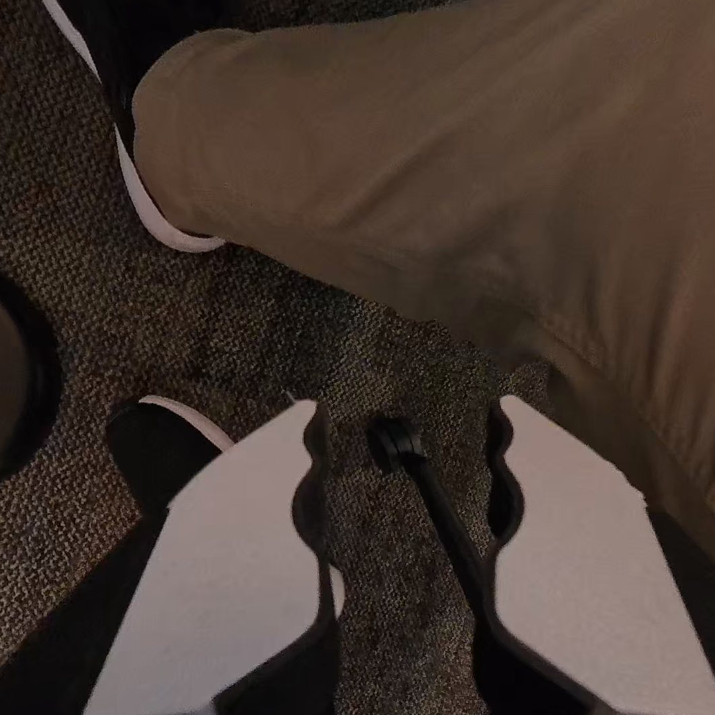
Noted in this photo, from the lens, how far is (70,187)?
1.889ft

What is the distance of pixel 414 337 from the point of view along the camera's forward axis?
0.70 metres

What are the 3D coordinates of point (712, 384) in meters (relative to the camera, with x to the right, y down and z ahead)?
(0.108, 0.009, 0.153)

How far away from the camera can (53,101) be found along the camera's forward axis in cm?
57.7

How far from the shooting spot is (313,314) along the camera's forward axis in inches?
25.78

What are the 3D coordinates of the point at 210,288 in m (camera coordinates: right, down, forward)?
(-0.150, -0.064, 0.615)

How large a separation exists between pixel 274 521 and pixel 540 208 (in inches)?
6.23

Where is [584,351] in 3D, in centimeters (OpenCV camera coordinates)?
(8.2, 0.0, 18.8)

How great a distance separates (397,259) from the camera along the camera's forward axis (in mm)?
258

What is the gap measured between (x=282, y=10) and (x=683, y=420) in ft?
2.13

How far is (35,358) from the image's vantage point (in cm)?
53.4

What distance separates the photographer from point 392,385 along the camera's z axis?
0.69 meters

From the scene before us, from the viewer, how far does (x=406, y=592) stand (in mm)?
682

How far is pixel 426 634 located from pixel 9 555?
1.637 feet

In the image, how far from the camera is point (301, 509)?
0.09 metres
